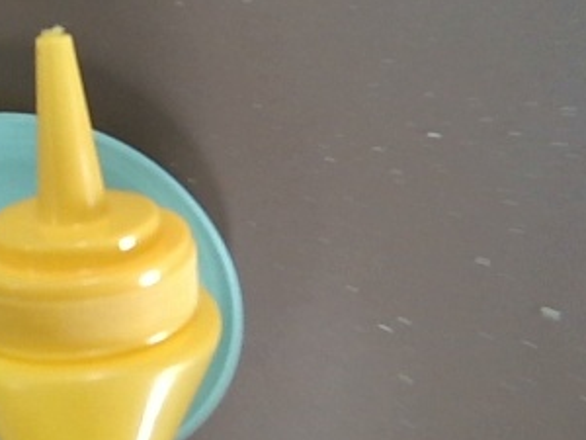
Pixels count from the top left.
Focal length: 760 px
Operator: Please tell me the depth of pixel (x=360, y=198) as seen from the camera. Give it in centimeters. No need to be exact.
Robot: 35cm
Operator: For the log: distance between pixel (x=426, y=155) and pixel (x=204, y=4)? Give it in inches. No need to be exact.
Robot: 5in
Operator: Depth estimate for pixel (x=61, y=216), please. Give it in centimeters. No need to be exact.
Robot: 12cm
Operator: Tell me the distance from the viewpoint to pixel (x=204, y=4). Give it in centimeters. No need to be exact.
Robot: 31cm
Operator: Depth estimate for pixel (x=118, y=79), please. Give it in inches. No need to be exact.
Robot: 12in
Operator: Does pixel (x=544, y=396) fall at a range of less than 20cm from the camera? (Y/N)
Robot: N
